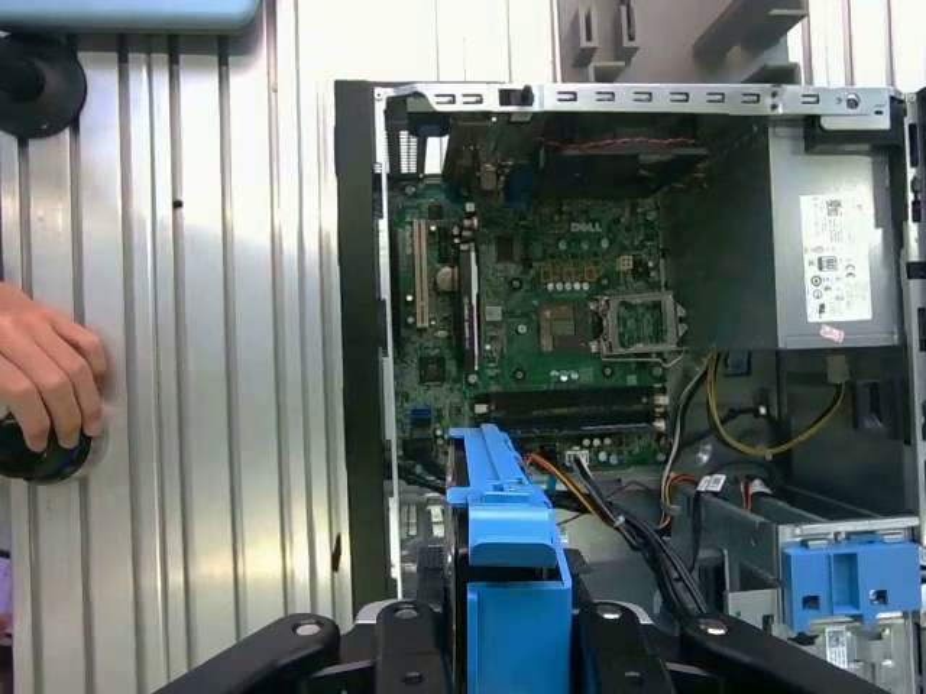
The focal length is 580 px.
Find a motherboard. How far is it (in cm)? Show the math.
Location: (538, 321)
Endpoints: (533, 204), (543, 454)
Apparent size = sqrt((543 - 533)^2 + (454 - 204)^2) = 250 px
True size ≈ 20.6 cm
Depth = focal length * true size / apparent size = 580 * 20.6 / 250 = 47.8 cm
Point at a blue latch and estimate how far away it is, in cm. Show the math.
Location: (863, 577)
Endpoints: (847, 540), (854, 617)
Apparent size = sqrt((854 - 847)^2 + (617 - 540)^2) = 77 px
True size ≈ 4.4 cm
Depth = focal length * true size / apparent size = 580 * 4.4 / 77 = 33.1 cm
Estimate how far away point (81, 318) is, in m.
0.463
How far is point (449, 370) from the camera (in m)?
0.468
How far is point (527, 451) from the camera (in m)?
0.450
